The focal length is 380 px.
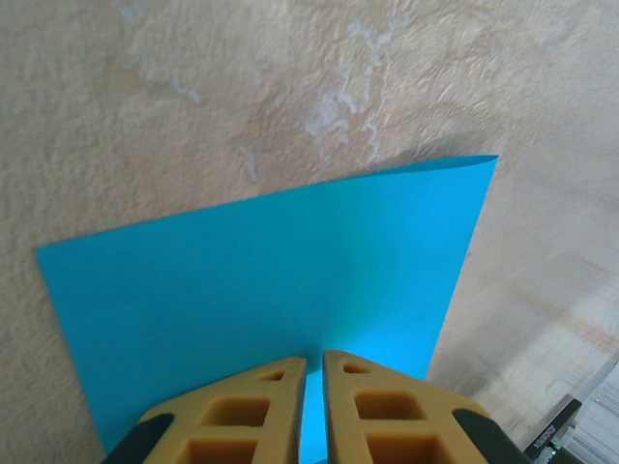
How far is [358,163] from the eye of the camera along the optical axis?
7.5cm

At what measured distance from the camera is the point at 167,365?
0.220 ft

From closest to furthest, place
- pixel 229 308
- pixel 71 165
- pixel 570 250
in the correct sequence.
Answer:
pixel 71 165
pixel 229 308
pixel 570 250

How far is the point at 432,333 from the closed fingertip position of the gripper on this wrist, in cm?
5.4

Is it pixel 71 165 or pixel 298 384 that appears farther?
pixel 298 384

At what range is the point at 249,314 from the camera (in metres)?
0.073

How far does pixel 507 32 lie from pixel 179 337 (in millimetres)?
95

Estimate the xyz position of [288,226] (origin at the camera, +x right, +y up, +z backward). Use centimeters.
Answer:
(-0.3, 0.1, -6.9)

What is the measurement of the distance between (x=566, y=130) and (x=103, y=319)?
14.5 cm

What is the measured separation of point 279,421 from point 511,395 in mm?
251

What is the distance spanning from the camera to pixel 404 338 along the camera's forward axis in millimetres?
117

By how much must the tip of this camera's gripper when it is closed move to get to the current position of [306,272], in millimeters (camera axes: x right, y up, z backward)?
(-1, 26, 17)

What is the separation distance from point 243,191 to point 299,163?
1.1cm

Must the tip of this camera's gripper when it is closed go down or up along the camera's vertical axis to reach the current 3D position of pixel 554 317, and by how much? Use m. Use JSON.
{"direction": "down", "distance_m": 0.020}

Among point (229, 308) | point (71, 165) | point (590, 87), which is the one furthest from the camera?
point (590, 87)

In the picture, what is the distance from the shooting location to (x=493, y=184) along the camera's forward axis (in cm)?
11.2

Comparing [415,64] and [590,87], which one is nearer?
[415,64]

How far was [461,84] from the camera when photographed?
0.083 m

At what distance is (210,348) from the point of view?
0.232ft

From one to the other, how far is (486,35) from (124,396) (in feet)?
0.335

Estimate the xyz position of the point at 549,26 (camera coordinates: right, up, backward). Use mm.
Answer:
(62, 51, -94)

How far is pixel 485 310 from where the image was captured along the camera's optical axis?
0.500 ft

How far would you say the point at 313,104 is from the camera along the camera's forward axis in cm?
6.3

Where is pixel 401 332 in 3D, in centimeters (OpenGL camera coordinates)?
(2.9, -3.1, -11.4)

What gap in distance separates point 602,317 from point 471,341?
0.275 m

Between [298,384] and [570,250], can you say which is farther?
[570,250]

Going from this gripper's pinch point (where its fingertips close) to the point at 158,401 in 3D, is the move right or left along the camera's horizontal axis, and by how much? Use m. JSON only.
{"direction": "left", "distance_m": 0.028}
